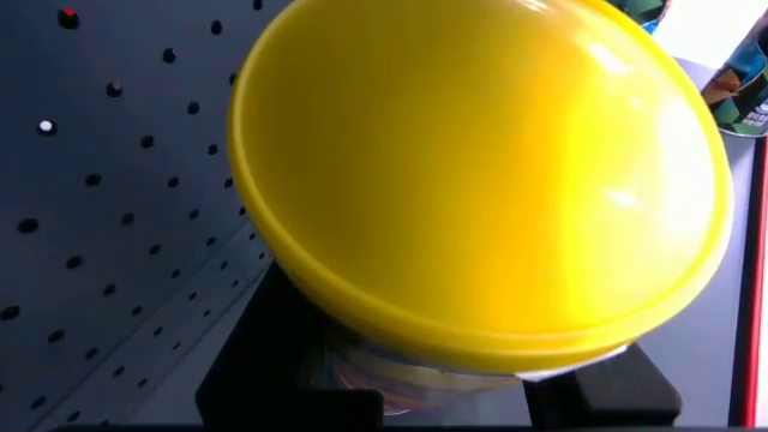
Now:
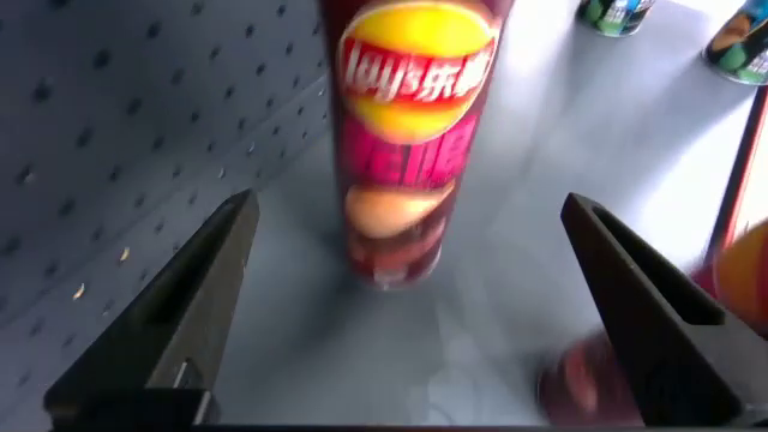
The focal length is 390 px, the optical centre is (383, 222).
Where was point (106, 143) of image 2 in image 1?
[42, 299]
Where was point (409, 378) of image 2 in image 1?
out of view
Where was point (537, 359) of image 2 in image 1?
out of view
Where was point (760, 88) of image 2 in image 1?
[757, 142]
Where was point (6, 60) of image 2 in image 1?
out of view
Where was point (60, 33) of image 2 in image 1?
out of view
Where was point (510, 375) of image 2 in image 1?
out of view
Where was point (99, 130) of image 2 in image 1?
[31, 288]
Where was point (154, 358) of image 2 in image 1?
on the gripper
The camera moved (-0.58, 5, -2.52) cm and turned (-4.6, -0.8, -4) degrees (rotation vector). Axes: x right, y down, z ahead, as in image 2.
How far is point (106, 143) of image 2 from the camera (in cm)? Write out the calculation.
Same point in image 1: (42, 299)
Lens distortion: small
With the camera's turn undone = (42, 299) rotated by (4.6, 0.8, 4) degrees = (51, 243)
Disparity in y = 243 - 143 = 100 px
Pixels from centre = 243 - 222 = 21 px
Depth = (focal length * move down - pixels from centre * move ahead) / disparity = (390 * 5 - 21 * (-2.52)) / 100 = (1950 - (-52.92)) / 100 = 2002.92 / 100 = 20.0 cm
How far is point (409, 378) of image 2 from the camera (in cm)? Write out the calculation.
Same point in image 1: out of view, so can't triangulate
Estimated depth ~ 21.6 cm
